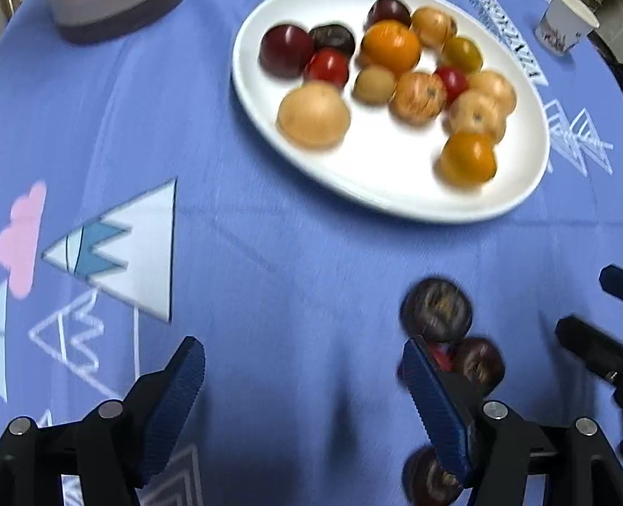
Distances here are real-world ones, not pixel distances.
Question: Distance between the spot at pixel 466,465 and the spot at pixel 324,408 please
Answer: About 131 millimeters apart.

Question: Where along the depth axis is the spot at pixel 98,274, counting from the camera?
Answer: Roughly 189 millimeters.

Question: In this picture, how far from the camera is the spot at pixel 481,458?
Answer: Its depth is about 62 millimeters.

Question: Tell me the distance between the camera and the spot at pixel 67,298.
Answer: Depth: 182 millimeters.

